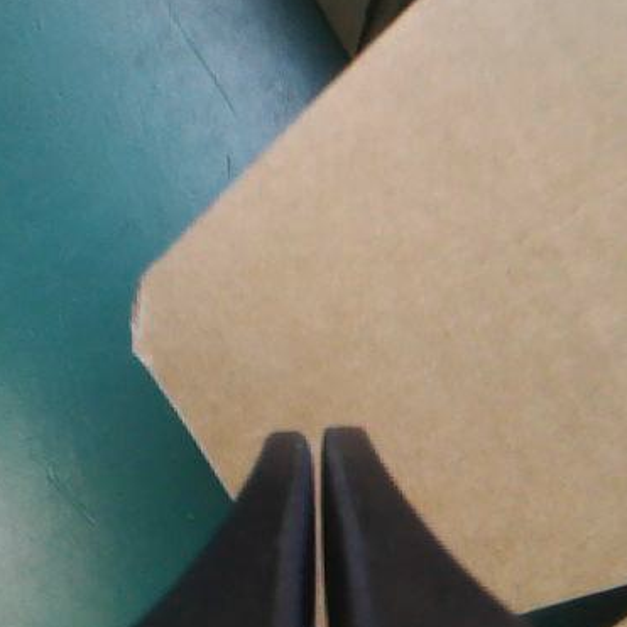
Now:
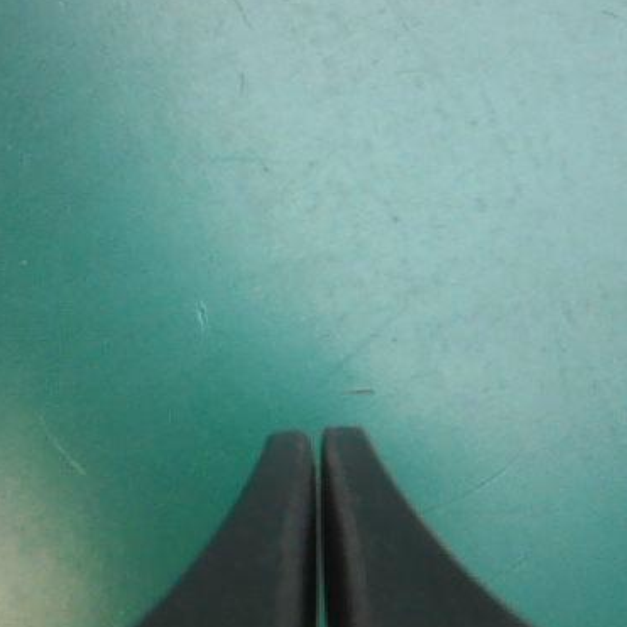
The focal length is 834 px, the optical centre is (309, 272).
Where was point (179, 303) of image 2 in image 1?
hidden
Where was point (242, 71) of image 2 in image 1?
[228, 156]
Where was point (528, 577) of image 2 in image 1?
hidden
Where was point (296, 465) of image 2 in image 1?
on the gripper
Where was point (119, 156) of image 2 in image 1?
[116, 237]
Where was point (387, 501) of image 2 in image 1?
on the gripper
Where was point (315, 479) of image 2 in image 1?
on the gripper
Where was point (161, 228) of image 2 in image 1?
hidden
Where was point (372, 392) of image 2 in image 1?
hidden
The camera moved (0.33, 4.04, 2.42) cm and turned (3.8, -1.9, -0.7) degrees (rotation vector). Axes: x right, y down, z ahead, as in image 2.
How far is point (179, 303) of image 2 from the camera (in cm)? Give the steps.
Match in image 1: hidden, so can't triangulate
Estimated depth ≈ 24.3 cm
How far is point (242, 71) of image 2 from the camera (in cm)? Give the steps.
Match in image 1: (228, 156)
Lens distortion: small
Corrected for the turn = (228, 156) rotated by (-3.8, 1.9, 0.7) degrees = (257, 211)
Parallax in y = 211 − 71 = 140 px
Pixels from centre = 211 − 272 = -61 px
Depth = (focal length × move down − pixels from centre × move ahead) / parallax = (834 × 4.04 − (-61) × 2.42) / 140 = (3369.36 − (-147.62)) / 140 = 3516.98 / 140 = 25.1 cm
